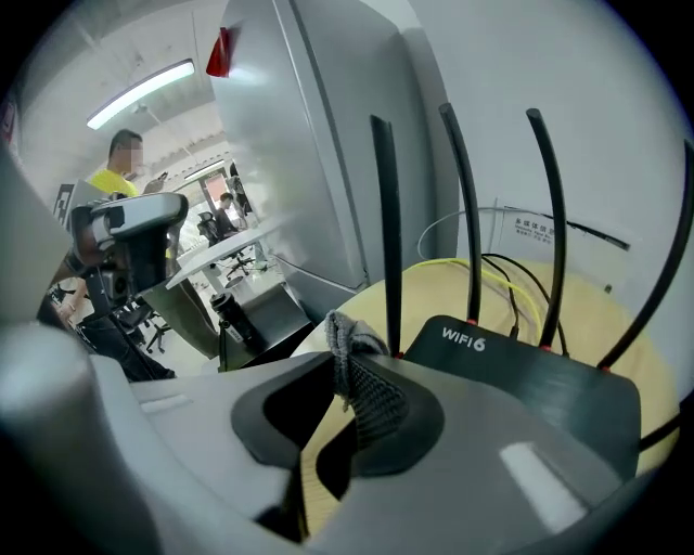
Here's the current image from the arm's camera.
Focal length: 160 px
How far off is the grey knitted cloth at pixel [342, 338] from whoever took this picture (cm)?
Around 10.2 cm.
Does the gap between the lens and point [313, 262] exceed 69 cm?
Nope.
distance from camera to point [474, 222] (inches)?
About 3.8 in.
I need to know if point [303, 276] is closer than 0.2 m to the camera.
Nope.
